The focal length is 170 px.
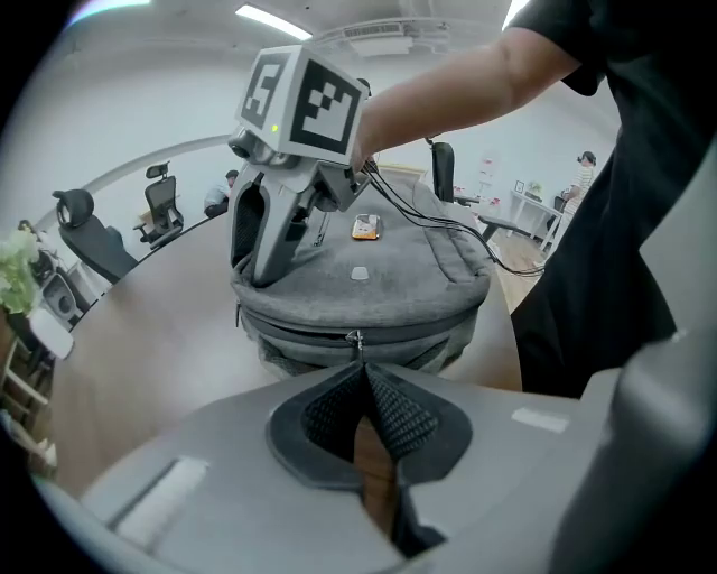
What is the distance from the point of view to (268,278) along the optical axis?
0.502 ft

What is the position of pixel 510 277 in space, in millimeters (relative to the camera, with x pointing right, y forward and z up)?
(1620, 1482, 47)

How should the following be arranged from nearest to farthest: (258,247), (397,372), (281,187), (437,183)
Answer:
(397,372) → (281,187) → (258,247) → (437,183)

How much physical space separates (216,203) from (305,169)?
3299mm

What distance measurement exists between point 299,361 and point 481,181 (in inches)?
136.98

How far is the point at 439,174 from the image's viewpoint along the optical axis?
2.630 feet

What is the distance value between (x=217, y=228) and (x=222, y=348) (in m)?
0.422

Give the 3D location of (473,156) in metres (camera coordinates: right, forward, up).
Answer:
(1.850, 2.091, 2.064)

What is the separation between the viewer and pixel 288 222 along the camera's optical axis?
0.126 m

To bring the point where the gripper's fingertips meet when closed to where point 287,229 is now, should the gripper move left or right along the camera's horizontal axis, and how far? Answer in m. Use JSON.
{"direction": "left", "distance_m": 0.069}

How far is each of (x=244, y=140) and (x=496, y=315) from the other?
314mm

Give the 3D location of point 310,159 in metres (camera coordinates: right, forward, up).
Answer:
(-0.034, 0.100, 0.084)

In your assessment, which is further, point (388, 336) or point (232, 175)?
point (232, 175)

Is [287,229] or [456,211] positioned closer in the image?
[287,229]

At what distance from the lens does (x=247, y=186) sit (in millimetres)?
133

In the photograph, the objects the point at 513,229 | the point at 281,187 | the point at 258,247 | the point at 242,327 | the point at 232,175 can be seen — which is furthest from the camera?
the point at 232,175

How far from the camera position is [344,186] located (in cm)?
15.2

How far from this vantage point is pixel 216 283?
22.2cm

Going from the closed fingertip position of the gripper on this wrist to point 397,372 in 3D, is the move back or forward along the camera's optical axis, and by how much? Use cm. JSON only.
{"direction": "back", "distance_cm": 2.3}

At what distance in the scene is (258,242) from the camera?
0.446 feet

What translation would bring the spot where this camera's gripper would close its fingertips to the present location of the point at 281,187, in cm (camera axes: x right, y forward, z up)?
(-6.9, 0.4, 12.6)

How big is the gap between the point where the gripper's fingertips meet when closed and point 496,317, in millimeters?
186

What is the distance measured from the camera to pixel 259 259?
13.9 centimetres

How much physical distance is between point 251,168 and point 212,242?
319 mm

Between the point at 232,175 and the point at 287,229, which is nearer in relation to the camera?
the point at 287,229

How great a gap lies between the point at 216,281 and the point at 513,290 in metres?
2.061

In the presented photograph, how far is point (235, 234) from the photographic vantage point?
0.508 feet
